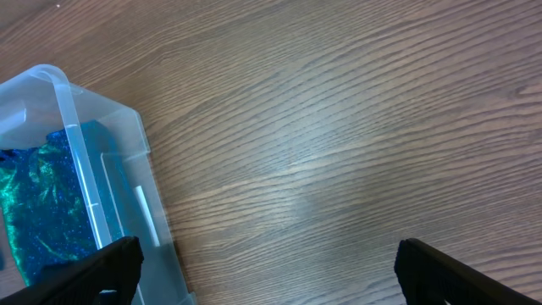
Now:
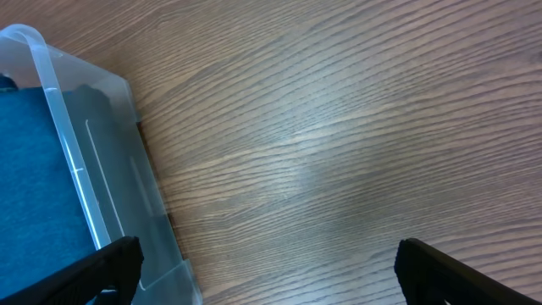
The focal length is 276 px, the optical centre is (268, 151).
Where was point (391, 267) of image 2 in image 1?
[389, 296]
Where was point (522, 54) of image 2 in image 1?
[500, 91]
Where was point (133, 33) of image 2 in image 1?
[136, 69]
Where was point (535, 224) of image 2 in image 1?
[526, 253]
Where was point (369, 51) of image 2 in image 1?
[360, 87]
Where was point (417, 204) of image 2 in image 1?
[410, 233]
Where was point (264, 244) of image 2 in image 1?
[262, 274]
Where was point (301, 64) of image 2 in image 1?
[296, 99]
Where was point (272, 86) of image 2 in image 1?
[268, 119]
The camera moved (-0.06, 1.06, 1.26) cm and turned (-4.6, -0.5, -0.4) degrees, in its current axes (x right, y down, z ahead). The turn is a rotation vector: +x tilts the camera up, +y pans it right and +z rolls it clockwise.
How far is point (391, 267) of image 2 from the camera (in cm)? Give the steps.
In image 1: (389, 296)
Lens distortion: small
Without the rotation = (389, 296) rotated by (4.6, 0.5, 0.4) degrees = (386, 270)
Disparity in x = 386 - 391 = -5 px, too small to triangulate
Estimated depth ~ 32.4 cm
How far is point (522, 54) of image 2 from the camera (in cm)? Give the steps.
In image 1: (500, 91)
Lens distortion: small
Without the rotation = (500, 91) rotated by (4.6, 0.5, 0.4) degrees = (510, 68)
Disparity in y = 68 - 54 = 14 px
Pixels from centre = 68 - 151 = -83 px
Depth = (focal length * move down - pixels from centre * move ahead) / disparity = (276 * 1.06 - (-83) * 1.26) / 14 = (292.56 - (-104.58)) / 14 = 397.14 / 14 = 28.4 cm
